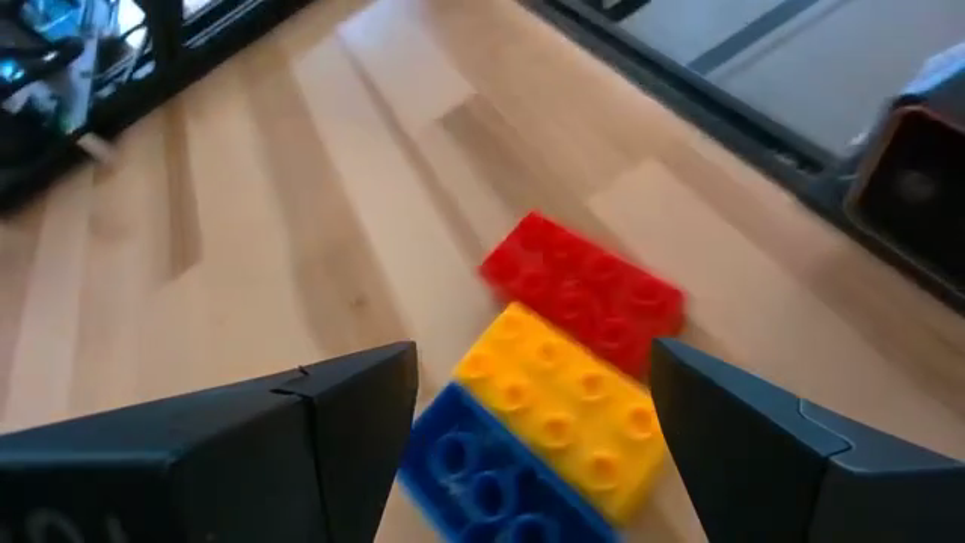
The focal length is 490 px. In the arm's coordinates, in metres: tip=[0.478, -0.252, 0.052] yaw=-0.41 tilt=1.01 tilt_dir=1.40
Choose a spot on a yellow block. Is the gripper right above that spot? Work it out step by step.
Yellow block: at (578, 412)
Where the gripper would land: (557, 398)
Gap right in the picture ≈ 0.005 m
Gap up in the picture ≈ -0.004 m
Picture right, in the arm's axes = (cos(yaw), sin(yaw)) = (cos(-0.41), sin(-0.41)) = (0.917, -0.399)
Picture up, in the arm's axes = (-sin(yaw), cos(yaw)) = (0.399, 0.917)
Move = gap right * picture right + gap up * picture up = 0.005 * (0.917, -0.399) + (-0.004) * (0.399, 0.917) = (0.003, -0.006) m
New position = tip + move = (0.478, -0.252) + (0.003, -0.006) = (0.481, -0.258) m
Length of the move = sqrt(0.003^2 + (-0.006)^2) = 0.007 m
Lined up (within 0.02 m)? 0.007 < 0.02, so yes
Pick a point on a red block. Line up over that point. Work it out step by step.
Red block: at (614, 306)
Where the gripper would land: (557, 398)
Gap right in the picture ≈ 0.018 m
Gap up in the picture ≈ 0.027 m
Picture right, in the arm's axes = (cos(yaw), sin(yaw)) = (cos(-0.41), sin(-0.41)) = (0.917, -0.399)
Picture up, in the arm's axes = (-sin(yaw), cos(yaw)) = (0.399, 0.917)
Move = gap right * picture right + gap up * picture up = 0.018 * (0.917, -0.399) + 0.027 * (0.399, 0.917) = (0.027, 0.018) m
New position = tip + move = (0.478, -0.252) + (0.027, 0.018) = (0.505, -0.234) m
Length of the move = sqrt(0.027^2 + 0.018^2) = 0.032 m
Lined up to begin with (within 0.02 m)? 0.032 >= 0.02, so no
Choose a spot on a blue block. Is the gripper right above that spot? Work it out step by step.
Blue block: at (490, 495)
Where the gripper would land: (557, 398)
Gap right in the picture ≈ -0.020 m
Gap up in the picture ≈ -0.022 m
Picture right, in the arm's axes = (cos(yaw), sin(yaw)) = (cos(-0.41), sin(-0.41)) = (0.917, -0.399)
Picture up, in the arm's axes = (-sin(yaw), cos(yaw)) = (0.399, 0.917)
Move = gap right * picture right + gap up * picture up = -0.020 * (0.917, -0.399) + (-0.022) * (0.399, 0.917) = (-0.027, -0.012) m
New position = tip + move = (0.478, -0.252) + (-0.027, -0.012) = (0.451, -0.264) m
Length of the move = sqrt((-0.027)^2 + (-0.012)^2) = 0.030 m
Lined up (within 0.02 m)? 0.030 >= 0.02, so no
